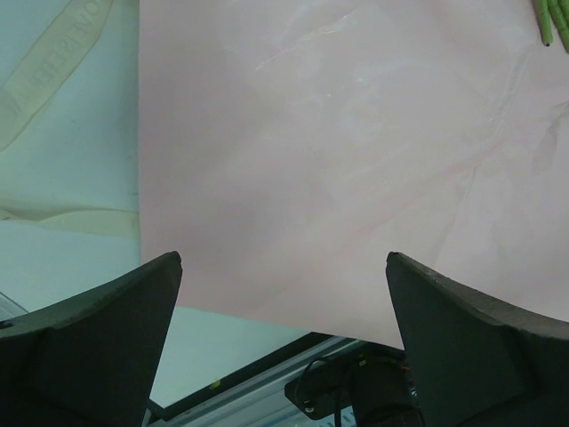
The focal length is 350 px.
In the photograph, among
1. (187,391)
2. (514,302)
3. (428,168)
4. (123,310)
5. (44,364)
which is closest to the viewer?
(44,364)

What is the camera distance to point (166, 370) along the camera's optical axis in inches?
14.72

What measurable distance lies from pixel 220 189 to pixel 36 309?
0.723 feet

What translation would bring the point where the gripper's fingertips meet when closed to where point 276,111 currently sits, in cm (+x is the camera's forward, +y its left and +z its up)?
(10.5, 0.6, 9.5)

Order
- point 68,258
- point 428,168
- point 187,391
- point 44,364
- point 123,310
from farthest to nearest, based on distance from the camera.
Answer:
point 187,391 → point 68,258 → point 428,168 → point 123,310 → point 44,364

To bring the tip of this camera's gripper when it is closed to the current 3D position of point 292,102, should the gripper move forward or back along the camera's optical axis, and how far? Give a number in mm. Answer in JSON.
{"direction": "forward", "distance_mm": 102}

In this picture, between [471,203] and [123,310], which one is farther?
[471,203]

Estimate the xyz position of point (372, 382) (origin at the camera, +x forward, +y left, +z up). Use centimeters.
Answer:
(34.9, -8.6, -16.5)

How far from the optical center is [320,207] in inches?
11.52

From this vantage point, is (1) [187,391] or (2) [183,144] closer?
(2) [183,144]

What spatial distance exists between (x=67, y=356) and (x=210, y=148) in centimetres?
21.0

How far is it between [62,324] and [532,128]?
324mm

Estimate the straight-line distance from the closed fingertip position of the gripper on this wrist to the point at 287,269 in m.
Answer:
0.17

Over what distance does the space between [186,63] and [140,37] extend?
0.107 ft

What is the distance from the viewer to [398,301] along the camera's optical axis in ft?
0.43

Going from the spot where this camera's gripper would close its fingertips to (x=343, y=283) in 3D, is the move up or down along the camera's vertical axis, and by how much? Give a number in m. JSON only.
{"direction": "down", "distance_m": 0.044}

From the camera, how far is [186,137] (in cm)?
26.0

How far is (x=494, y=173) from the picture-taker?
28.6 centimetres

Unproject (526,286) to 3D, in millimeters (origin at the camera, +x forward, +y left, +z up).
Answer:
(343, -239, -66)

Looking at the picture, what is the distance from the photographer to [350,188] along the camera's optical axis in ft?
0.94

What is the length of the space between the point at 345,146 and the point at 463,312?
0.20m

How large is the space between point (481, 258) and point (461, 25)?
0.661 feet

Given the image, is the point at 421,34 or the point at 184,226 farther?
the point at 184,226

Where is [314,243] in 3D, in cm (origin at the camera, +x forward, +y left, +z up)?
(30.9, -2.4, -2.1)

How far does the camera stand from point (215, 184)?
27.8 cm

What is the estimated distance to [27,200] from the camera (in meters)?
0.28

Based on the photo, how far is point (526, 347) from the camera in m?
0.06
